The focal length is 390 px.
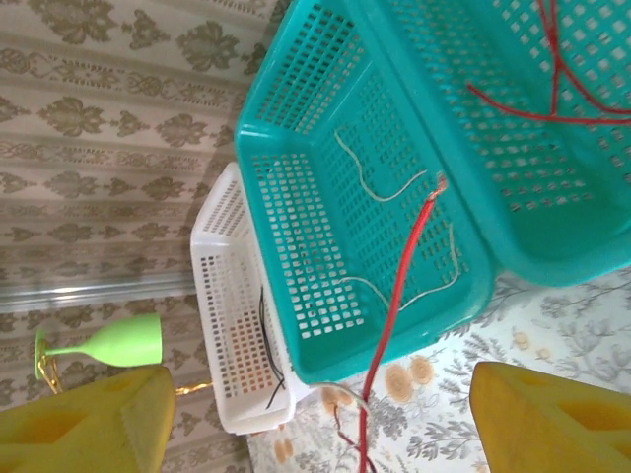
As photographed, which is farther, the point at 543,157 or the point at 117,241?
the point at 117,241

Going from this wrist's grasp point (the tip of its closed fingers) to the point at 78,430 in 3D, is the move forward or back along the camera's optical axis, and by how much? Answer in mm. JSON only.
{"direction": "back", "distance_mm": 29}

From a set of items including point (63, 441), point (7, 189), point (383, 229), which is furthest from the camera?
point (7, 189)

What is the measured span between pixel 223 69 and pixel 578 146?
0.401 metres

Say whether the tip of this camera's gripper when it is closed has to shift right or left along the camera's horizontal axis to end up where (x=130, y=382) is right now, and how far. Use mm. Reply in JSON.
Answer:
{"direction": "left", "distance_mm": 41}

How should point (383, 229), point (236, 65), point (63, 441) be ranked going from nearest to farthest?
point (63, 441) < point (383, 229) < point (236, 65)

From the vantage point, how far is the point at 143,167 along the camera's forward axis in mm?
595

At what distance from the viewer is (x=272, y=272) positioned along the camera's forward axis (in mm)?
447

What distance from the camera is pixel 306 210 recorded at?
19.71 inches

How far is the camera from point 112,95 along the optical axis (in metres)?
0.469

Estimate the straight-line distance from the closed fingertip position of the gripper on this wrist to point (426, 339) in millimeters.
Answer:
186

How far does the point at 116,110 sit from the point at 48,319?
55.0 centimetres

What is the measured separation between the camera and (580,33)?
10.60 inches

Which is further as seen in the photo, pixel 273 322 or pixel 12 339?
pixel 12 339

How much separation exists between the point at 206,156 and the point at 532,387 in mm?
607

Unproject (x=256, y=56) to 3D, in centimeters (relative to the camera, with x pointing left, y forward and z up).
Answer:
(7.8, 48.2, 22.6)

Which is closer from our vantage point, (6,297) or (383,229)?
(383,229)

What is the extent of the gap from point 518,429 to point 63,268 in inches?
35.33

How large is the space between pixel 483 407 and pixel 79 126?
563mm

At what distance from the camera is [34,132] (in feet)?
1.574

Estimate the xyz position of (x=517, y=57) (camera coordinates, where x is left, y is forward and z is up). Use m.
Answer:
(-0.159, 0.304, 0.143)

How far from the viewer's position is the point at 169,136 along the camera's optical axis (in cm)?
55.5

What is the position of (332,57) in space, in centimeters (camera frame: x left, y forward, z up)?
(-1.7, 44.6, 20.8)

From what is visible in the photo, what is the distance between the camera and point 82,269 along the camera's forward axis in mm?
802

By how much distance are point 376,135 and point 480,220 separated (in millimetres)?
244

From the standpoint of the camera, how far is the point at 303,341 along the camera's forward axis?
41.8 cm

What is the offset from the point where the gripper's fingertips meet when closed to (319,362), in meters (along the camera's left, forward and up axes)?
(0.000, 0.307, -0.095)
